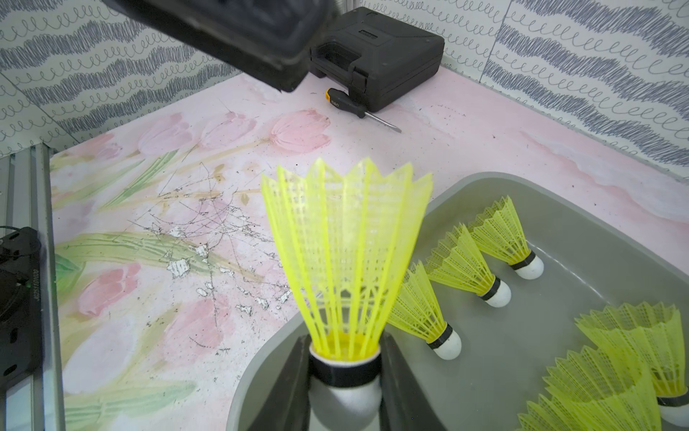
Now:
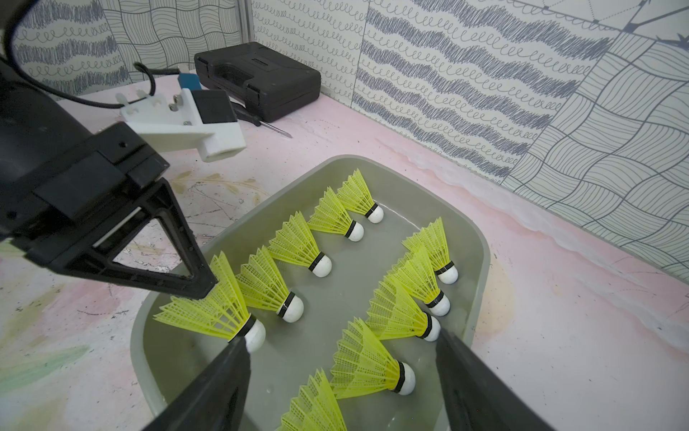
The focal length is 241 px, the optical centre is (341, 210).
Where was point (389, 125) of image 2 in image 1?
[540, 108]
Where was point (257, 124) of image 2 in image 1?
[361, 115]
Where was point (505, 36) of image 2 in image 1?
out of view
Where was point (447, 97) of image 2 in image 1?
[683, 63]
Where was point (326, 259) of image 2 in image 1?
[455, 337]
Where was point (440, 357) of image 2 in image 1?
on the gripper
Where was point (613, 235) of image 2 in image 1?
out of view
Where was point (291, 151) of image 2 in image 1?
[401, 152]
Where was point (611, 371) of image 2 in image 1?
out of view
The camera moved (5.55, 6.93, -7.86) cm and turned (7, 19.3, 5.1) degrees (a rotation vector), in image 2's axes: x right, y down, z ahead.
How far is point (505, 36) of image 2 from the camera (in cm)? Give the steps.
Same point in image 1: out of view, so can't triangulate
Depth by eye ≈ 41.5 cm
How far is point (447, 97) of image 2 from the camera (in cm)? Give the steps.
Same point in image 1: (683, 63)
Lens distortion: small, but non-square pixels can throw off triangulation
Depth by eye ≈ 51.4 cm
